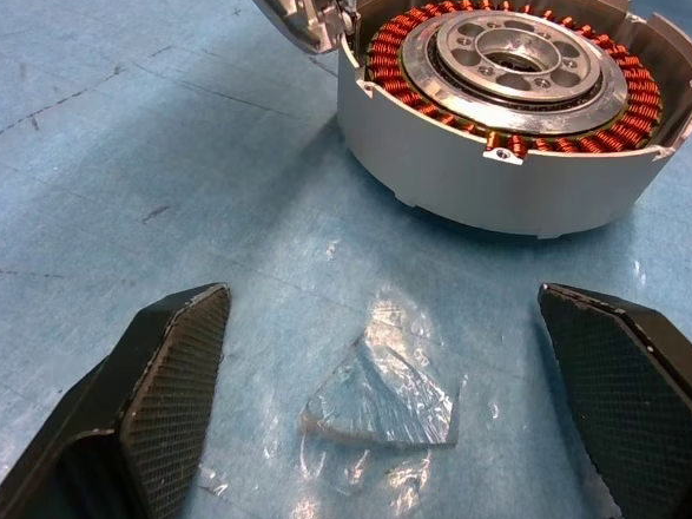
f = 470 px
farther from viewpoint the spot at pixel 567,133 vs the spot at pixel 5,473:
The spot at pixel 567,133.
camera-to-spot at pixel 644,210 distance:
133 mm.
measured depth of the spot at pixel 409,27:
135 mm.
